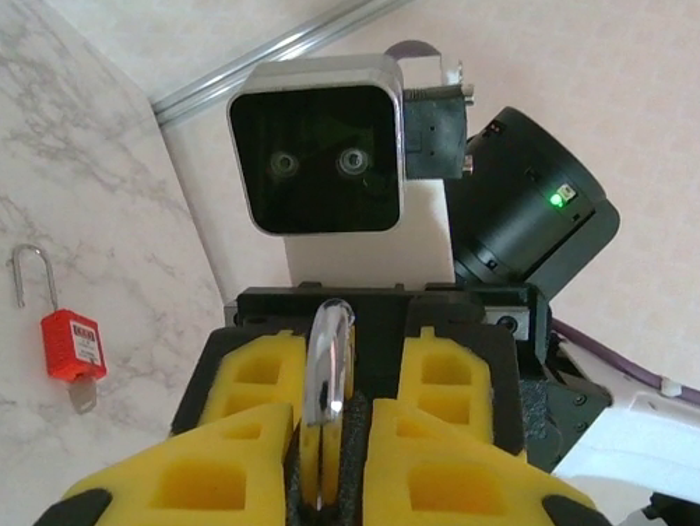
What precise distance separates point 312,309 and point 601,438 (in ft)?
0.656

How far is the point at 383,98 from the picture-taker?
128mm

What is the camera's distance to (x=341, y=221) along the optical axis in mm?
149

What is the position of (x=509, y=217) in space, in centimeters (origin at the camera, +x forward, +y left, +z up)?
(22.0, -6.3, 1.8)

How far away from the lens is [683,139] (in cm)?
78.0

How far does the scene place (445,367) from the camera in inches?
5.03

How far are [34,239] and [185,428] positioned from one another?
1.200 ft

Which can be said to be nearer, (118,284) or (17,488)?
(17,488)

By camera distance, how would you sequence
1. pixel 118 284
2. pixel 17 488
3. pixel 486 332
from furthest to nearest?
pixel 118 284 → pixel 17 488 → pixel 486 332

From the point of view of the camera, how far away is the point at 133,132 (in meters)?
0.731

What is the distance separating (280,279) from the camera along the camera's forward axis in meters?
0.836

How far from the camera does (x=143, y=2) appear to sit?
0.699 meters

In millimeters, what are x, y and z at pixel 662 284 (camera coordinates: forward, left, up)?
(751, -418, -29)

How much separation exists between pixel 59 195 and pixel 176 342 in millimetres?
191

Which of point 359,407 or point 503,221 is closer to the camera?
point 359,407

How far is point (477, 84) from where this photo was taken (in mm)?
841

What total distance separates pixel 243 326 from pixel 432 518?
9.6cm
